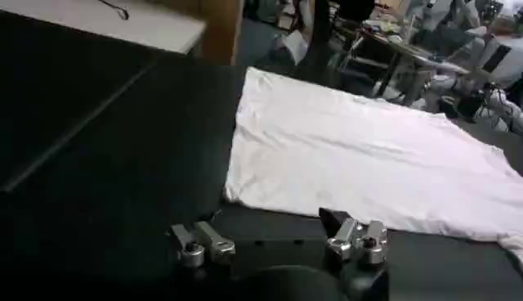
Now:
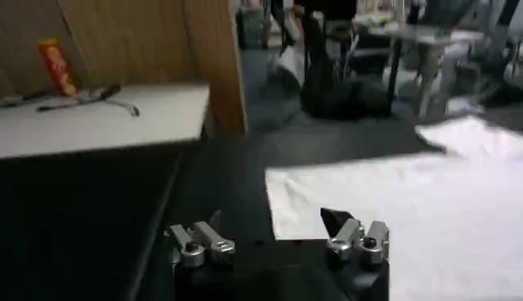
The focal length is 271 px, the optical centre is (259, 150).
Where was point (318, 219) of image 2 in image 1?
[265, 135]
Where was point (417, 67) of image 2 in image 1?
[404, 89]
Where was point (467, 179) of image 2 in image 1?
[403, 149]
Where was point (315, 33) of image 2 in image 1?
[324, 15]
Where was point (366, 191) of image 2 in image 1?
[315, 131]
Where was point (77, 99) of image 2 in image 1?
out of view
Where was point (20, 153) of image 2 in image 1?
out of view
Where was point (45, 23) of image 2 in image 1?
out of view
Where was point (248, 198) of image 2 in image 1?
[209, 104]
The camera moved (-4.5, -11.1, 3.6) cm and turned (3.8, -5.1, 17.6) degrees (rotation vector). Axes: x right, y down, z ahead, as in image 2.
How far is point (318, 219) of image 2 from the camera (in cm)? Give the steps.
In image 1: (265, 135)
Lens distortion: small
Without the rotation = (265, 135) rotated by (-3.8, 5.1, -17.6) degrees = (287, 148)
Shift in y = 148 − 219 = -71 px
Pixels from centre = 148 − 150 = -2 px
Depth = (focal length × move down − pixels from centre × move ahead) ÷ shift = (271 × (-11.1) − (-2) × 3.6) ÷ (-71) = (-3008.1 − (-7.2)) ÷ (-71) = -3000.9 ÷ (-71) = 42.3 cm
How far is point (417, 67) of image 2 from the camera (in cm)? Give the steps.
In image 1: (404, 89)
Lens distortion: small
Without the rotation = (404, 89) rotated by (-3.8, 5.1, -17.6) degrees = (409, 59)
Shift in x = 409 − 417 = -8 px, too small to triangulate
Depth by eye ≈ 303.9 cm
